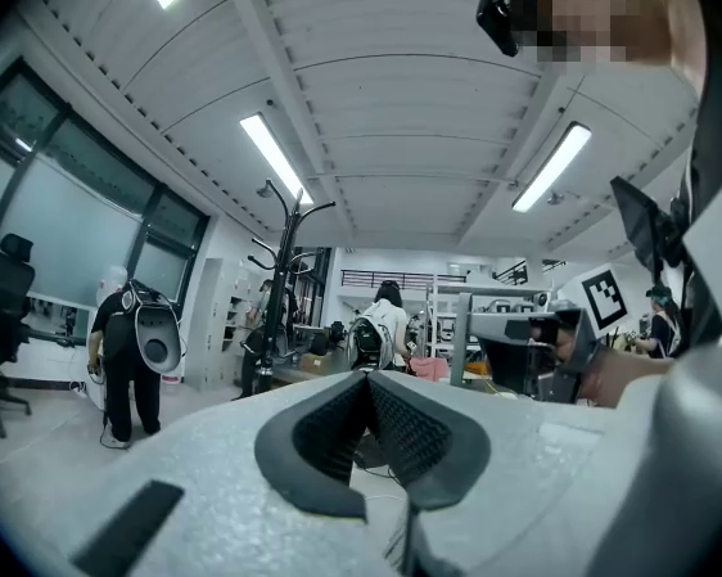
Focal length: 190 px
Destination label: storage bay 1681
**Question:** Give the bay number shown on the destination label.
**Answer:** Bay 1681

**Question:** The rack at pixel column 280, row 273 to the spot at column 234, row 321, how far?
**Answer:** approx. 9.2 feet

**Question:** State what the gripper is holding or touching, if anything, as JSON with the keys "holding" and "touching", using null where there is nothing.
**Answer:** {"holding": null, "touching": null}

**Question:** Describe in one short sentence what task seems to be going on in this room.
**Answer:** Several people wearing backpack-like gear seem to be working with equipment around an indoor workspace.

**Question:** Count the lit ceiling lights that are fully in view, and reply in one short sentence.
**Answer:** There are two lit ceiling lights fully in view.

